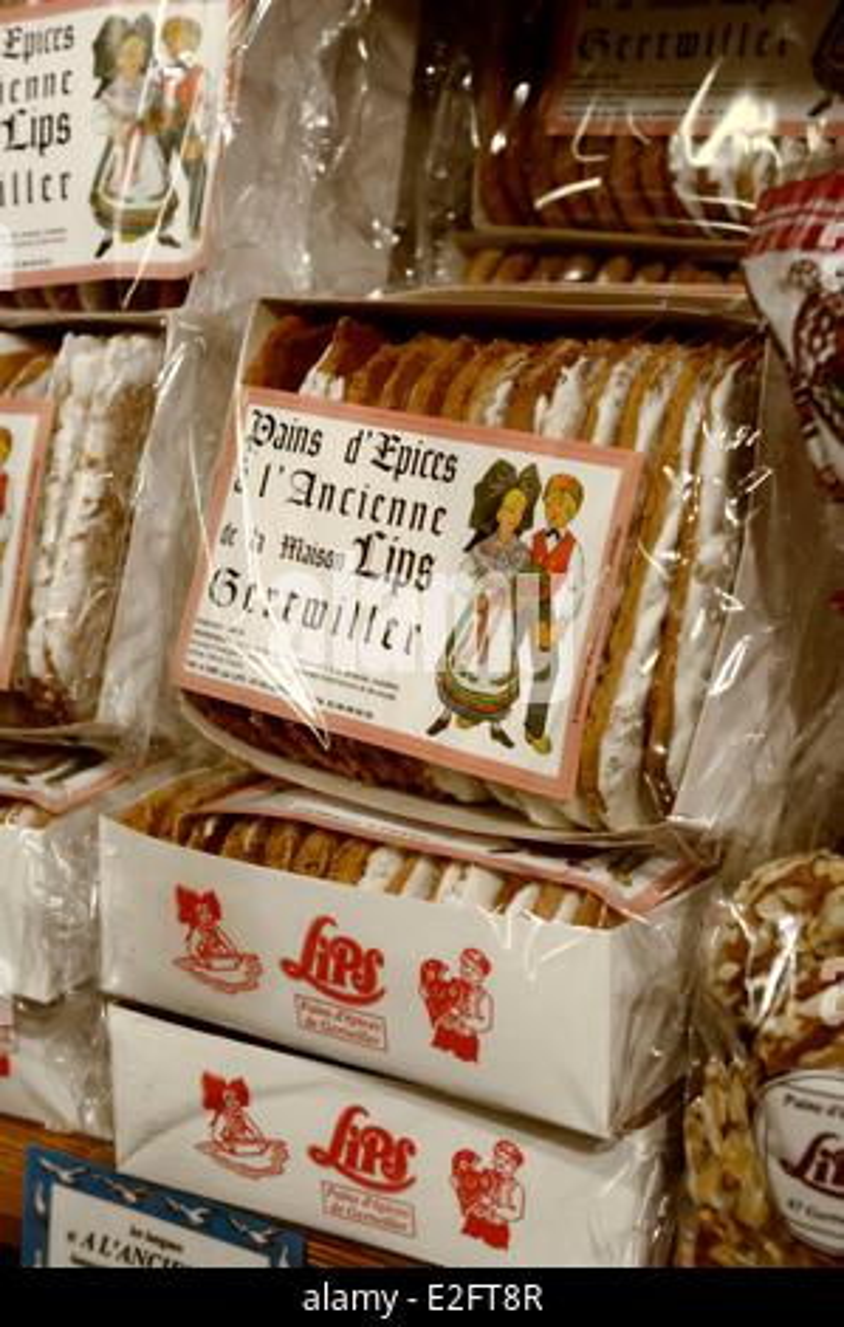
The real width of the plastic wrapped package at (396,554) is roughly 19.3 centimetres.
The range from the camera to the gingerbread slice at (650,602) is 72.8 centimetres.
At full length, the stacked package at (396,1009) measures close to 19.3 centimetres.
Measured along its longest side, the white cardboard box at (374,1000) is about 18.5 centimetres.
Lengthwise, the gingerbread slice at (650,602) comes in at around 14.8 centimetres.
